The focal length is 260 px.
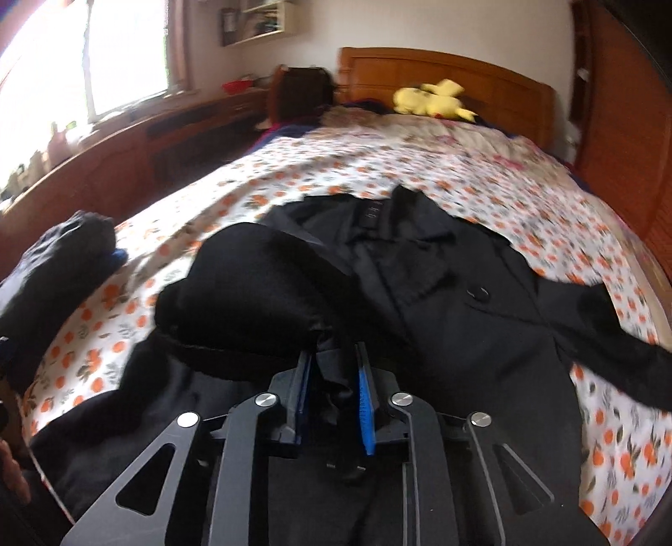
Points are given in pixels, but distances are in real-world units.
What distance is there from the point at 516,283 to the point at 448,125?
1206mm

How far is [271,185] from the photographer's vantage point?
20.60 inches

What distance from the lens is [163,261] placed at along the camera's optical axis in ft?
1.156

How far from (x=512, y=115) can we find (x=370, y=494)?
1887mm

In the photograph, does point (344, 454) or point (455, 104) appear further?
point (455, 104)

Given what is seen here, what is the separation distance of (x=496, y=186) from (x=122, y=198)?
1399 mm

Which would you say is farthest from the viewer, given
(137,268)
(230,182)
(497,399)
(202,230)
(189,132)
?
(189,132)

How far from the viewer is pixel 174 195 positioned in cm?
58.1

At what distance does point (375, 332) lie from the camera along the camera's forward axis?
9.86 inches

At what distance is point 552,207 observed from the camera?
1.680ft

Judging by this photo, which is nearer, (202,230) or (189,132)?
(202,230)

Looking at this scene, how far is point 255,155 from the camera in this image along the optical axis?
2.675 ft

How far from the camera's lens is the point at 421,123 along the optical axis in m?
1.114

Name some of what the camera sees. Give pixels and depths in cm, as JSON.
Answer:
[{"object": "bunched coat sleeve", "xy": [252, 286], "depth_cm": 11.6}]

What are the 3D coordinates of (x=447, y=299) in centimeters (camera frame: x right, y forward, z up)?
(13.2, 28.5, -1.6)

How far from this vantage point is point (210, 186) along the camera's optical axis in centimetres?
59.8

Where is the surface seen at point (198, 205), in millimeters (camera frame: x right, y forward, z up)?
(-315, 511, 184)

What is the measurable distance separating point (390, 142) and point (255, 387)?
0.985 m
